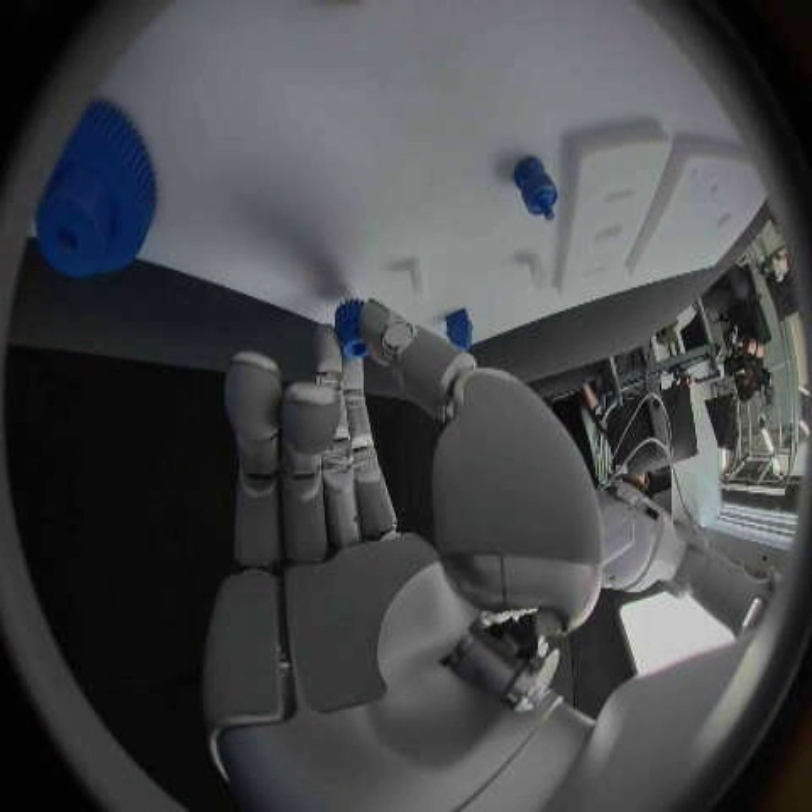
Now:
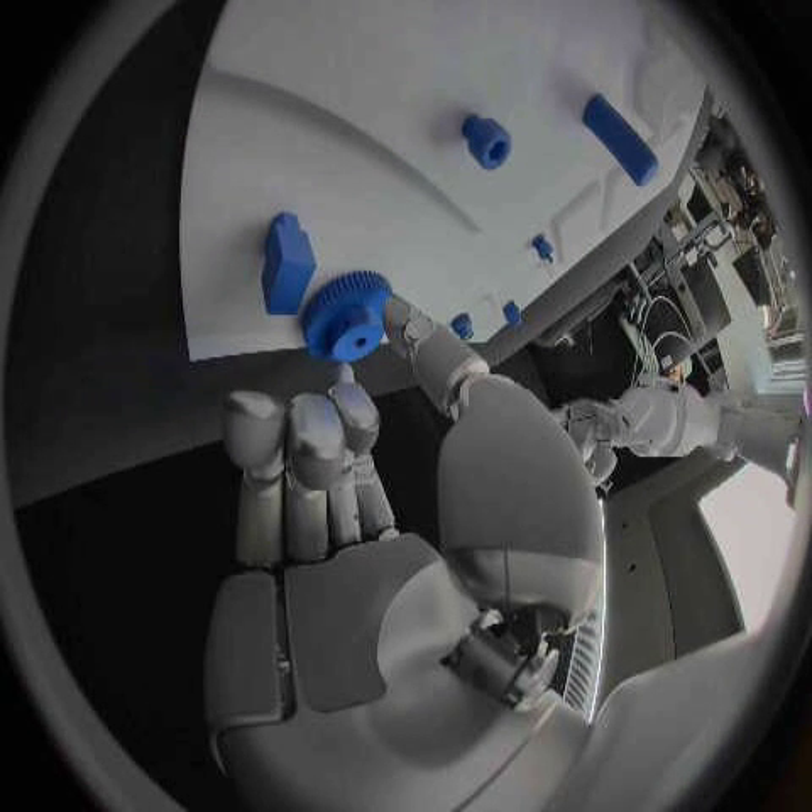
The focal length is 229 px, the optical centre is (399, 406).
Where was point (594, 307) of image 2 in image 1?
[562, 388]
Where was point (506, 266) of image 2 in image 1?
[451, 204]
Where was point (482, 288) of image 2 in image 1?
[394, 235]
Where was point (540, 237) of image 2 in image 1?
[534, 163]
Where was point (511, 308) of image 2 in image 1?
[459, 320]
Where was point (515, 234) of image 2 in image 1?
[470, 100]
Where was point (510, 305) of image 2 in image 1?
[458, 314]
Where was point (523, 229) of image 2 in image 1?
[494, 98]
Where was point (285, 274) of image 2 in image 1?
moved
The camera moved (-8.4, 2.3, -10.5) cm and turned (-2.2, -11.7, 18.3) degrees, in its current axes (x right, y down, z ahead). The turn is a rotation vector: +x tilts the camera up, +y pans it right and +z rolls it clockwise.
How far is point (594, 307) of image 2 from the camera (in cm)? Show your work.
Match in image 1: (562, 388)
Lens distortion: too large to triangulate
Depth by eye ≈ 106.3 cm
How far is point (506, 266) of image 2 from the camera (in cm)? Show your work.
Match in image 1: (451, 204)
Lens distortion: too large to triangulate
Depth by eye ≈ 18.2 cm
